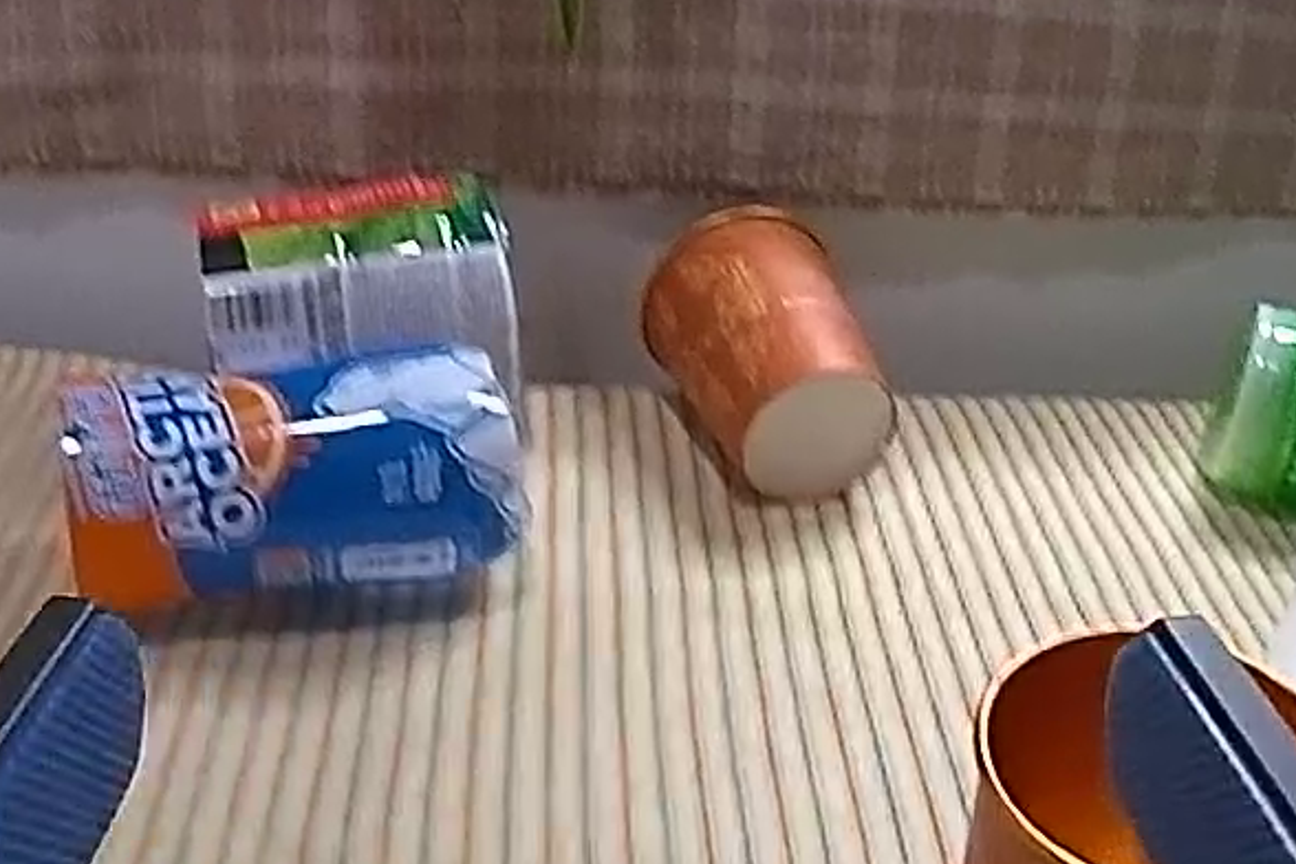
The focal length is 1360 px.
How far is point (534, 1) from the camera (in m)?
0.47
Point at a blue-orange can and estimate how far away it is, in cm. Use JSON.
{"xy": [289, 486], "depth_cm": 33.6}
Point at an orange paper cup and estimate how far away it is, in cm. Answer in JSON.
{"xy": [768, 349], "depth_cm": 41.6}
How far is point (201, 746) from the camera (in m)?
0.31
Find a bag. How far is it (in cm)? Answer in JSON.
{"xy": [366, 276], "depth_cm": 40.2}
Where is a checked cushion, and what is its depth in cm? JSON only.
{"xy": [653, 14], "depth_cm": 47.5}
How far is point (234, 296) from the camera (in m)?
0.39
